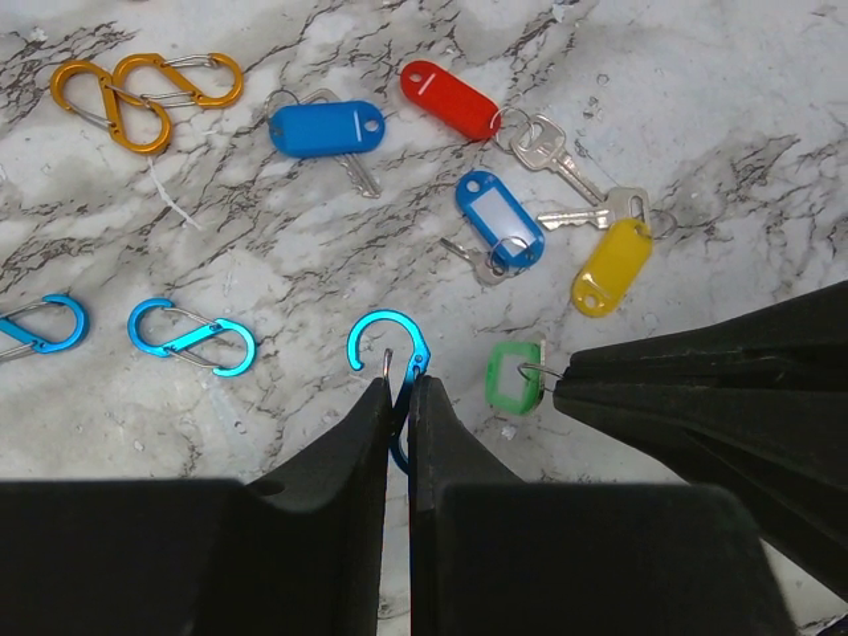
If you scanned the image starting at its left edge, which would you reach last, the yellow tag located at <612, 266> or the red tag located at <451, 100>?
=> The yellow tag
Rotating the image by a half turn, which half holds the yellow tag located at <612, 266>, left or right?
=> Left
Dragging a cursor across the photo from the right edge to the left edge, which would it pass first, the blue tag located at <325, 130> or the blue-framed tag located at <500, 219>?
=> The blue-framed tag
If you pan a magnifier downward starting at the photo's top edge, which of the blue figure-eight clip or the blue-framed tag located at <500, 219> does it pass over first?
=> The blue-framed tag
